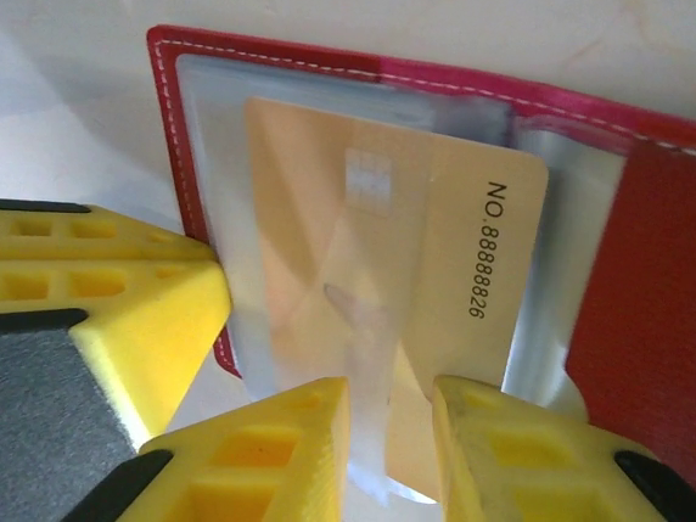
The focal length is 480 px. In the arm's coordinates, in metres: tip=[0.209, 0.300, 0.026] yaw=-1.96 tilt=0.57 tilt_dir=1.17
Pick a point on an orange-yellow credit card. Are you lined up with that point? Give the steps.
Orange-yellow credit card: at (402, 279)
Going straight down, the gripper lands at: (412, 378)
Error right in the image ≈ -0.004 m
Error up in the image ≈ 0.023 m
Image right, in the arm's axes = (cos(yaw), sin(yaw)) = (cos(-1.96), sin(-1.96)) = (-0.379, -0.925)
Image up, in the arm's axes = (-sin(yaw), cos(yaw)) = (0.925, -0.379)
Move = error right × image right + error up × image up = -0.004 × (-0.379, -0.925) + 0.023 × (0.925, -0.379) = (0.023, -0.005) m
New position = tip + move = (0.209, 0.300) + (0.023, -0.005) = (0.232, 0.295) m
Length of the move = √(0.023² + (-0.005)²) = 0.024 m
Lined up (within 0.02 m)? 0.024 ≥ 0.02, so no
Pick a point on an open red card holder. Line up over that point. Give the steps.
Open red card holder: at (682, 291)
Going straight down, the gripper lands at: (412, 378)
Error right in the image ≈ 0.040 m
Error up in the image ≈ 0.036 m
Image right, in the arm's axes = (cos(yaw), sin(yaw)) = (cos(-1.96), sin(-1.96)) = (-0.379, -0.925)
Image up, in the arm's axes = (-sin(yaw), cos(yaw)) = (0.925, -0.379)
Move = error right × image right + error up × image up = 0.040 × (-0.379, -0.925) + 0.036 × (0.925, -0.379) = (0.018, -0.051) m
New position = tip + move = (0.209, 0.300) + (0.018, -0.051) = (0.227, 0.249) m
Length of the move = √(0.018² + (-0.051)²) = 0.054 m
Already lined up (within 0.02 m)? 0.054 ≥ 0.02, so no
